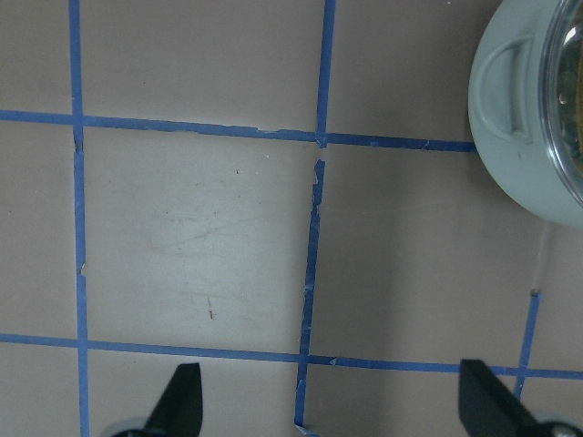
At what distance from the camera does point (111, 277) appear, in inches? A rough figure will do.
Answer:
About 17 in from the camera.
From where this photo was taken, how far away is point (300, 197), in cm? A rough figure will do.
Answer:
Close to 42 cm.
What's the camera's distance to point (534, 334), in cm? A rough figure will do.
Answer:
Approximately 45 cm.
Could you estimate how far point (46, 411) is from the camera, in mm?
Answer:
It's about 472 mm away.
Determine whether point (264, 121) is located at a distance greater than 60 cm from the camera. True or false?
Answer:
False
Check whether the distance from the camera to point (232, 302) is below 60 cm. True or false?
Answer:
True
